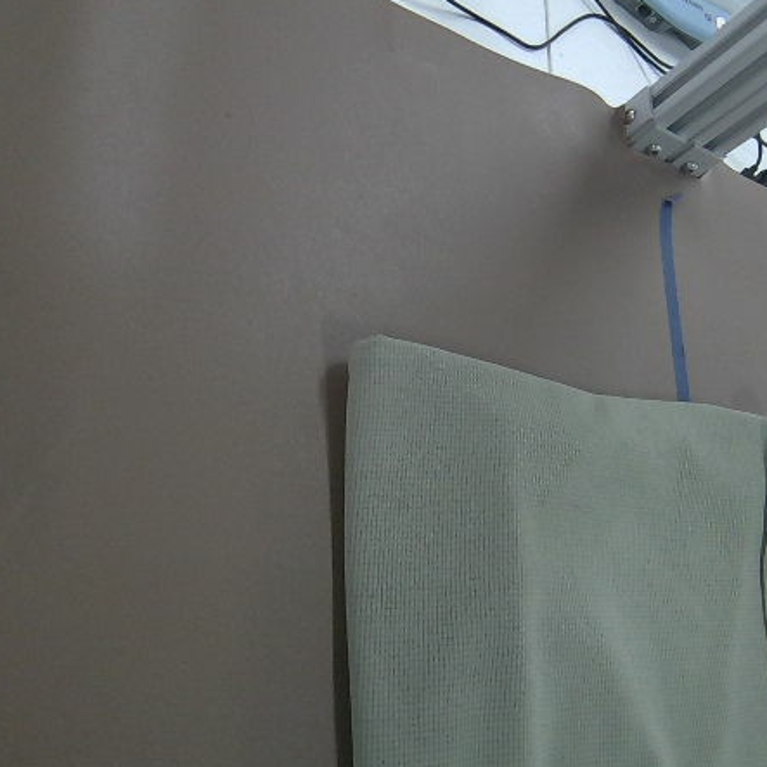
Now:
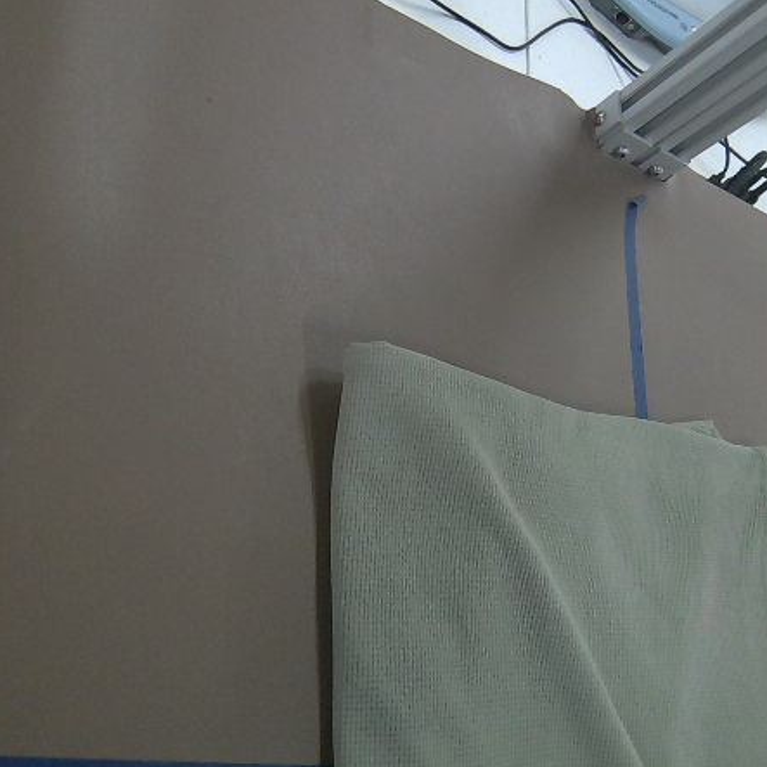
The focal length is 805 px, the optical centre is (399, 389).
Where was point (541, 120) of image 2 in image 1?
[568, 120]
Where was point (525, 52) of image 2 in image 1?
[546, 51]
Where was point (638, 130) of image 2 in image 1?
[670, 127]
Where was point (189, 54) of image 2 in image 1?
[206, 68]
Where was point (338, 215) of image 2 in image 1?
[364, 228]
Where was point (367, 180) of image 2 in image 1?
[393, 190]
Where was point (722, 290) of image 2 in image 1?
[763, 287]
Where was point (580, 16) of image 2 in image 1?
[601, 11]
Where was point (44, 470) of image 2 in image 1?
[70, 507]
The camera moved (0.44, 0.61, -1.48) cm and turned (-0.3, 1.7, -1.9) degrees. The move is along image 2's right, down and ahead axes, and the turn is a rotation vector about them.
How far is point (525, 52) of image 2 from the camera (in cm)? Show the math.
Same point in image 1: (546, 51)
Lens distortion: small
Corrected for the turn = (546, 51) rotated by (0.3, -1.7, 1.9) degrees = (533, 52)
Parallax in x = 533 - 525 = 8 px, too small to triangulate
Depth: about 70.2 cm
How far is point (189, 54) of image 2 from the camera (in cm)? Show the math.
Same point in image 1: (206, 68)
Lens distortion: small
Corrected for the turn = (206, 68) rotated by (0.3, -1.7, 1.9) degrees = (191, 54)
Parallax in x = 191 - 189 = 2 px, too small to triangulate
Depth: about 37.6 cm
